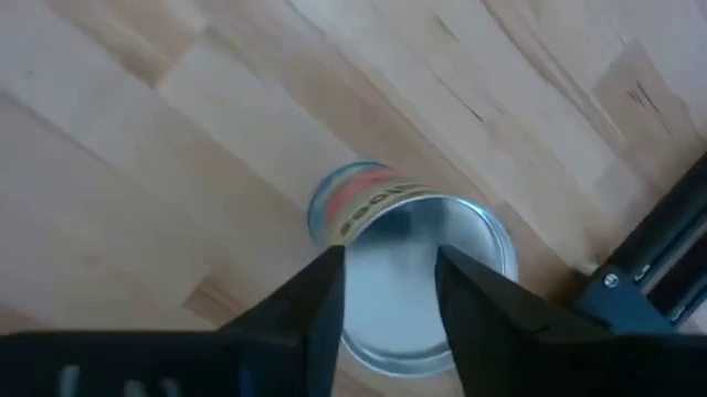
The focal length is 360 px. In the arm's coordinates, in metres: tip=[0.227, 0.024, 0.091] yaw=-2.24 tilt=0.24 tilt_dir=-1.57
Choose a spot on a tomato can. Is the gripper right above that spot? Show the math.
Tomato can: at (414, 275)
Going straight down, the gripper lands at: (379, 245)
Offset right in the image ≈ 0.014 m
Offset up in the image ≈ -0.012 m
Image right, in the arm's axes = (cos(yaw), sin(yaw)) = (cos(-2.24), sin(-2.24)) = (-0.620, -0.784)
Image up, in the arm's axes = (-sin(yaw), cos(yaw)) = (0.784, -0.620)
Move = offset right × image right + offset up × image up = 0.014 × (-0.620, -0.784) + (-0.012) × (0.784, -0.620) = (-0.018, -0.004) m
Goal = tip + move = (0.227, 0.024) + (-0.018, -0.004) = (0.209, 0.020) m
Distance to move = √((-0.018)² + (-0.004)²) = 0.018 m
Lined up (within 0.02 m)? 0.018 < 0.02, so yes
